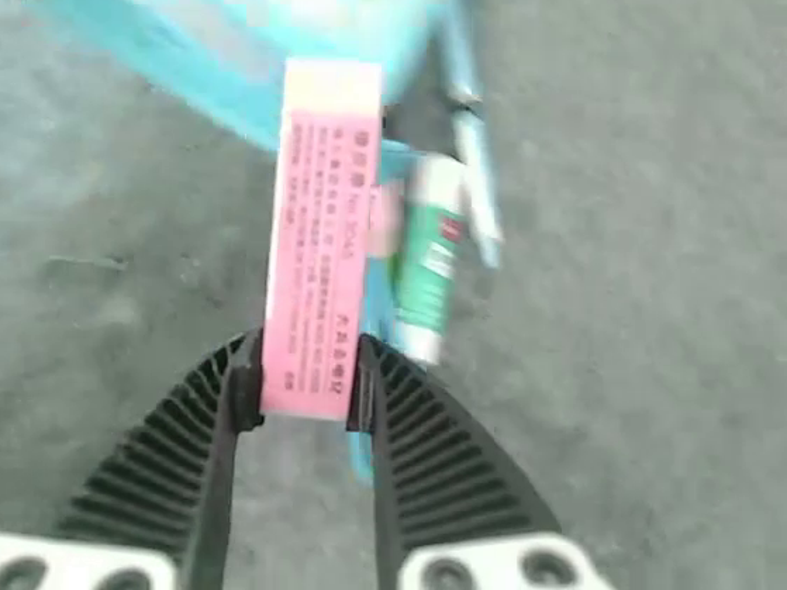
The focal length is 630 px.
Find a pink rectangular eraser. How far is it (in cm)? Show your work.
Pixel: (328, 157)
Edges: (303, 415), (337, 61)
Size in the image = sqrt((337 - 303)**2 + (415 - 61)**2) = 356 px
Physical size ~ 6.8 cm
Depth = focal length * physical size / size in the image = 630 * 6.8 / 356 = 12.0 cm
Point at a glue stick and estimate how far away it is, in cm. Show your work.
Pixel: (438, 178)
Edges: (403, 255), (453, 262)
Size in the image = sqrt((453 - 403)**2 + (262 - 255)**2) = 50 px
Physical size ~ 2.2 cm
Depth = focal length * physical size / size in the image = 630 * 2.2 / 50 = 27.7 cm
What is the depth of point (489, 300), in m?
0.261
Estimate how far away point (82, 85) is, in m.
0.258
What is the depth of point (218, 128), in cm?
26.2
